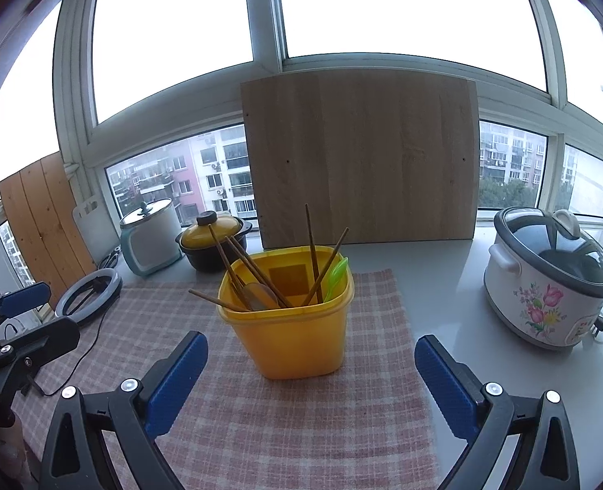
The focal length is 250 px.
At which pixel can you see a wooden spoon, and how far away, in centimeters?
(261,295), 29.8 centimeters

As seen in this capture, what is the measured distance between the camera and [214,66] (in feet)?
1.638

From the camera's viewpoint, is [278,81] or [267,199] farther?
[267,199]

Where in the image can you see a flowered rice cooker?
(551, 278)

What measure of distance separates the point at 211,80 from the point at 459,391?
691 mm

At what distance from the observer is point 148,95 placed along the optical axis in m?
0.534

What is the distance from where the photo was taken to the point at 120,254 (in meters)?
0.732

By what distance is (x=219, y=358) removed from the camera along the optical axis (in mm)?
345

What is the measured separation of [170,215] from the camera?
0.603m

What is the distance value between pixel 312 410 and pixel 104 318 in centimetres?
51.9

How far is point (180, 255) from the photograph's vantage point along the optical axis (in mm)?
644

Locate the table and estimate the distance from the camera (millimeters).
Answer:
[450,303], 379 millimeters

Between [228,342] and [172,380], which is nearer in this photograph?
[172,380]

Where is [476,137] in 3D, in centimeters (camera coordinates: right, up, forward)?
(41.6, 26.7, 45.2)

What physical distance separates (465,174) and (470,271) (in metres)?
0.236

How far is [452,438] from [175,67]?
0.947m

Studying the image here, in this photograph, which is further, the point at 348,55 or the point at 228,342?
the point at 348,55

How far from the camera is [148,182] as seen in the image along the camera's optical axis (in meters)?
0.715

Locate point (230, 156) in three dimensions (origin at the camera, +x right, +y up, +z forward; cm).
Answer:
(-20.5, 25.6, 66.8)

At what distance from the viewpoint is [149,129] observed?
1.834ft
